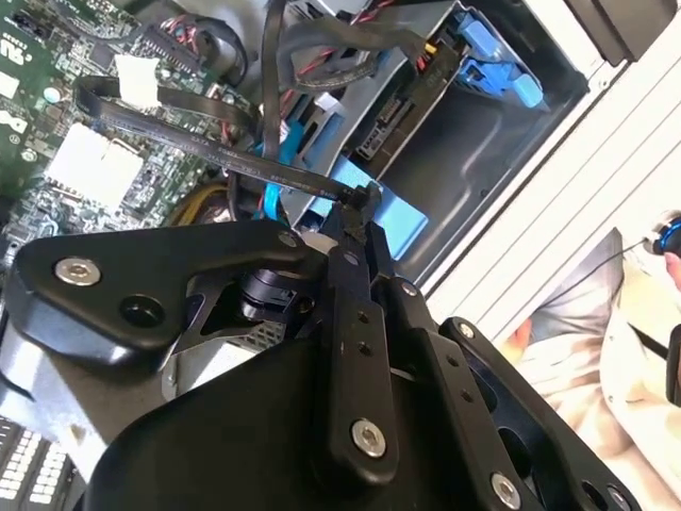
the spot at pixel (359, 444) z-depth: 6.2 cm.
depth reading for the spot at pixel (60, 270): 6.7 cm.
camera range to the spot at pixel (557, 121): 18.2 cm.
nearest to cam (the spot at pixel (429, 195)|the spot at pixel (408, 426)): The spot at pixel (408, 426).
